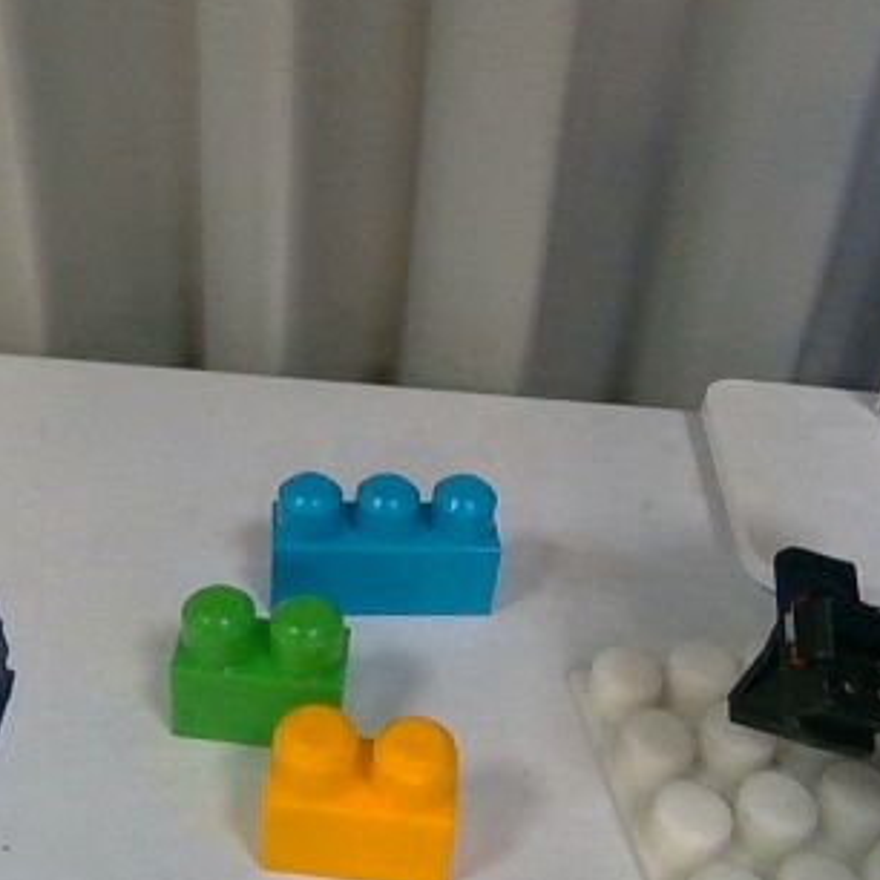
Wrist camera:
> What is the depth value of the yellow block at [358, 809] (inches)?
14.6 in
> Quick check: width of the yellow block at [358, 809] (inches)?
2.4 in
